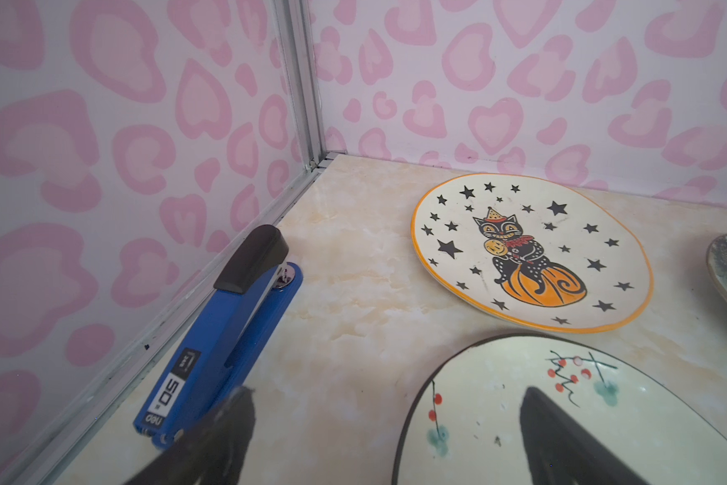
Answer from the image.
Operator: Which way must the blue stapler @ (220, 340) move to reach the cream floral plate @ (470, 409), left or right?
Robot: right
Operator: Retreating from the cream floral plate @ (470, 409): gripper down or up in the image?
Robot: up
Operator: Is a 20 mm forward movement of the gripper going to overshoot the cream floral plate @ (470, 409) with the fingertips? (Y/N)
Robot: N
